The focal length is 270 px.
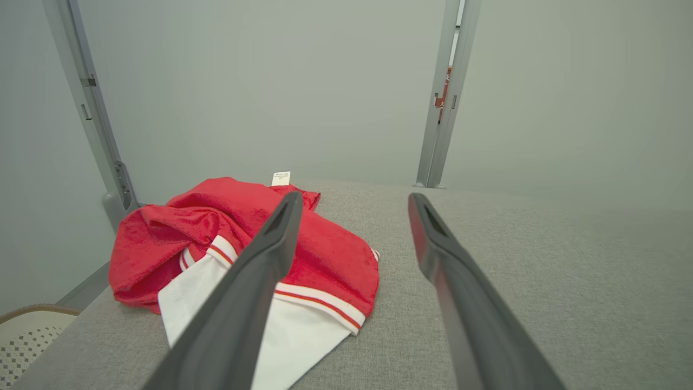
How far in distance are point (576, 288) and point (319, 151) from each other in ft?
2.132

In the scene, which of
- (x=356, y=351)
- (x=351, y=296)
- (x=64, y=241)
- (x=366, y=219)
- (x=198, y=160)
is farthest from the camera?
(x=198, y=160)

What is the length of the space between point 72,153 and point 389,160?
0.760 m

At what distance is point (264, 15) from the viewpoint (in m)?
0.648

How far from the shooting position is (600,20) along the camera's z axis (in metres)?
0.576

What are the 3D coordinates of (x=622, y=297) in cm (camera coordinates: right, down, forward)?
(28.9, 11.5, 26.0)

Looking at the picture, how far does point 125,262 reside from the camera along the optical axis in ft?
0.764

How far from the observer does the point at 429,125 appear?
2.385ft

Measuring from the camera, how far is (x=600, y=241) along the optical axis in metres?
0.345

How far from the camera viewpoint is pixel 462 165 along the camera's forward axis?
766 mm

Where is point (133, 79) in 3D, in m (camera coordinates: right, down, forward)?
(-0.616, -0.313, 0.747)

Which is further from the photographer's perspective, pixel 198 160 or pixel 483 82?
pixel 198 160

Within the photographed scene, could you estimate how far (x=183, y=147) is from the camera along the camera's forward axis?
0.829m

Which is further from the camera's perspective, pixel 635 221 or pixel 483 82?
pixel 483 82

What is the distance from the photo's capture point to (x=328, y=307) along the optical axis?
0.739 ft

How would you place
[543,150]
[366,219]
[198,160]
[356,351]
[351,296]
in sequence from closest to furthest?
[356,351] < [351,296] < [366,219] < [543,150] < [198,160]

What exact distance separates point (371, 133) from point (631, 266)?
0.583 metres

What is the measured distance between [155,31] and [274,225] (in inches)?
34.60

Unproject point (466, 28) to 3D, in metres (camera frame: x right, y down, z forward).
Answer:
(0.291, -0.380, 0.620)

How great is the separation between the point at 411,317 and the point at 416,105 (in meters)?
0.594

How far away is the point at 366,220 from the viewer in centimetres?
36.9

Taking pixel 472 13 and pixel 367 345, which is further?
pixel 472 13

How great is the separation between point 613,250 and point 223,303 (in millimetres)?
464
